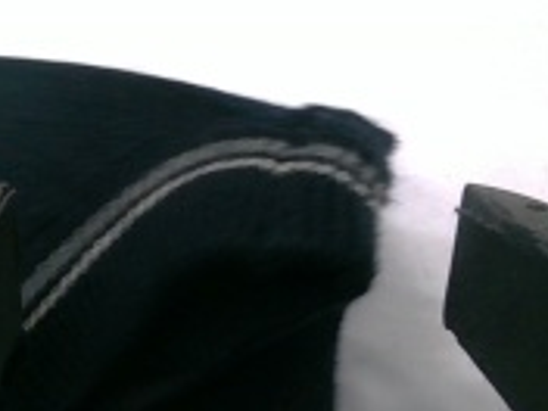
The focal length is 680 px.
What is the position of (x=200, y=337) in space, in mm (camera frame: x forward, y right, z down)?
(152, -17, 30)

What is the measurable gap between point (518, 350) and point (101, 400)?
0.087 metres

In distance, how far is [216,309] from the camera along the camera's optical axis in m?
0.154

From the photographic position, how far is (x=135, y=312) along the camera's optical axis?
0.146 m

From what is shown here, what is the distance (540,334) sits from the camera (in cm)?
8.9

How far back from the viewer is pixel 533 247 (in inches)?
3.56

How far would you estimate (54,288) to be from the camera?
150mm

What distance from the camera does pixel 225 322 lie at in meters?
0.154

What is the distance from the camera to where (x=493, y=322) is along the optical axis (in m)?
0.099

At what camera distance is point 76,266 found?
6.07 inches

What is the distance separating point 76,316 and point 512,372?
0.091 metres

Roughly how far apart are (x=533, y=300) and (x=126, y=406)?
9.0 cm

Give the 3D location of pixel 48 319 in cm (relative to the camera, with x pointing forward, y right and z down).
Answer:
(14.4, -5.0, 2.5)

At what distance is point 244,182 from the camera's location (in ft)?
0.538

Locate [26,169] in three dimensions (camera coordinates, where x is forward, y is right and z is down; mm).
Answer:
(176, -67, -10)

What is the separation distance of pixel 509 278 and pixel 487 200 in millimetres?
14
